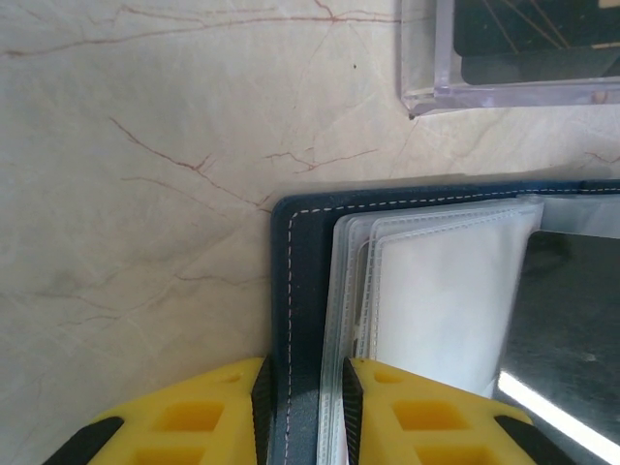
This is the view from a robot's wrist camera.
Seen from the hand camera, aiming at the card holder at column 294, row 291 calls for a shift up.
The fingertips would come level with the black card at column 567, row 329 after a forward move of 0.014 m.
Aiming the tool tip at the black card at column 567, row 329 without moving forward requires 0.072 m to the right and 0.003 m up.
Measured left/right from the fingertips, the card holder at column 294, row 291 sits 0.003 m to the left.
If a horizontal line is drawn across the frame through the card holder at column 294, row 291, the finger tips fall below it.
